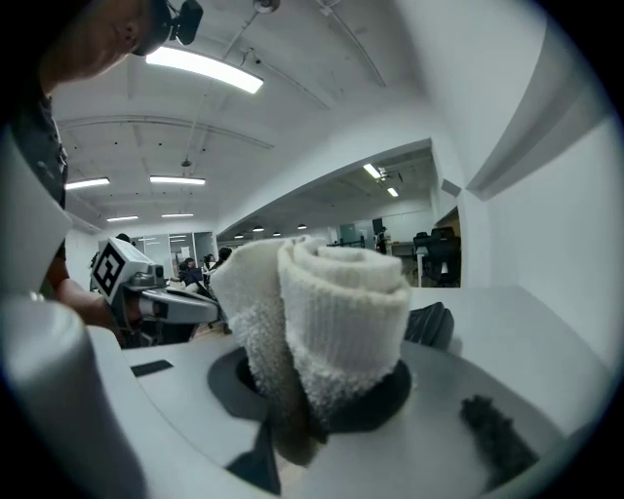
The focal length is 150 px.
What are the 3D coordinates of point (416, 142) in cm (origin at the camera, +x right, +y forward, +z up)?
(117.8, 124.7, 125.3)

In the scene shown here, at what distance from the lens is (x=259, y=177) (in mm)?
3343

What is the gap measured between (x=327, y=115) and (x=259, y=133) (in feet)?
4.596

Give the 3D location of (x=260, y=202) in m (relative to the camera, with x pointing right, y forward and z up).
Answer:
(-1.310, 3.380, 1.216)

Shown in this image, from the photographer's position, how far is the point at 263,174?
10.541ft

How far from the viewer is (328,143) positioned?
198.7 centimetres

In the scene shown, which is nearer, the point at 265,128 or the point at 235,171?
the point at 265,128

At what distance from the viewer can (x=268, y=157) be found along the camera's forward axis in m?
3.010

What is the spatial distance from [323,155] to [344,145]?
0.391 meters

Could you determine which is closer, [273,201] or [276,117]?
[276,117]

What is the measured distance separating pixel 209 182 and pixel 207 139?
229.9 cm

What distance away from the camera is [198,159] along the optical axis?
288.5cm

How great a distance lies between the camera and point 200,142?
228.7 cm

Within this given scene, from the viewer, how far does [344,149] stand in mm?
1828

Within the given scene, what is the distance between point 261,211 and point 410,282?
4086mm

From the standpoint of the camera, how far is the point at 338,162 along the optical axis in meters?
1.915

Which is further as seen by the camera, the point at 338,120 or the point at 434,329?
the point at 338,120
